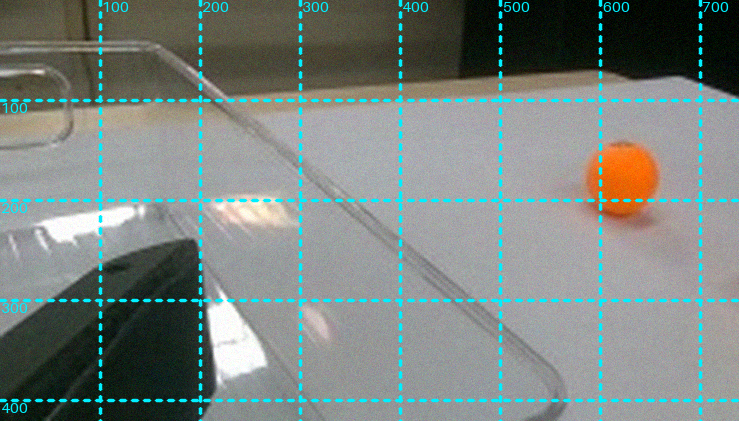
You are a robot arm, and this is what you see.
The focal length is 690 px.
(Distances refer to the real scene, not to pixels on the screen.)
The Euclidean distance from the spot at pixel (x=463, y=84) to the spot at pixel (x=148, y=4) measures 106.2 centimeters.
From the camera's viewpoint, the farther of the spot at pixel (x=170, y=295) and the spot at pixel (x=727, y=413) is the spot at pixel (x=727, y=413).
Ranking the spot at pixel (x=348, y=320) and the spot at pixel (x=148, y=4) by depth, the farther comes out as the spot at pixel (x=148, y=4).
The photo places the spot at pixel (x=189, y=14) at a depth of 156.2 centimeters.
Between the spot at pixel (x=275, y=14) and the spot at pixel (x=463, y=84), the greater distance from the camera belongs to the spot at pixel (x=275, y=14).
